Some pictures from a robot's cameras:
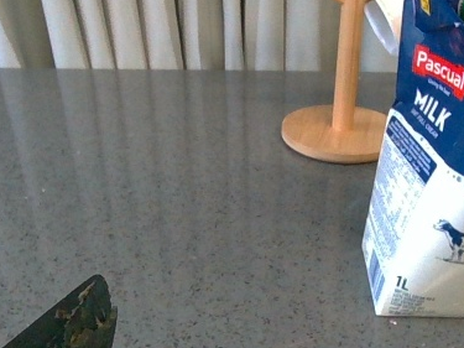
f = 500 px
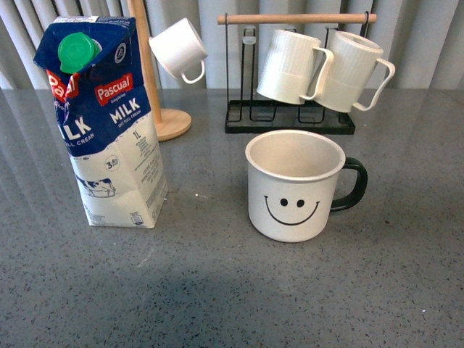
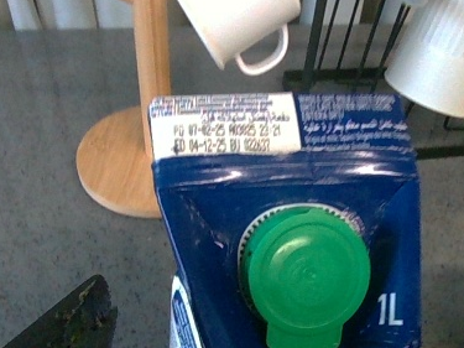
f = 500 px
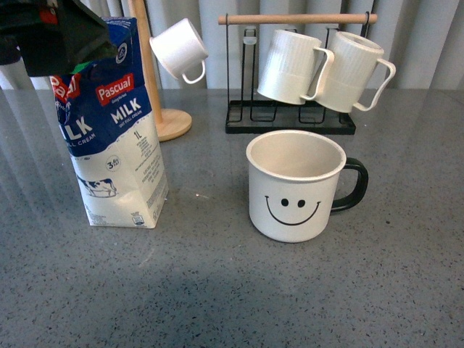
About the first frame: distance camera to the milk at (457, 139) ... 234mm
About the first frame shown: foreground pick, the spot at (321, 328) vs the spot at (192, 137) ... the spot at (321, 328)
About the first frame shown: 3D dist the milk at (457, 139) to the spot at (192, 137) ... 338mm
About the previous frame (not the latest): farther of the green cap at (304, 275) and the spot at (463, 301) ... the spot at (463, 301)
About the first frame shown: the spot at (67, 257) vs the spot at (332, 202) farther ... the spot at (332, 202)
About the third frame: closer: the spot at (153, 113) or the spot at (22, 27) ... the spot at (153, 113)
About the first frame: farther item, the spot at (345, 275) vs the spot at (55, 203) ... the spot at (55, 203)
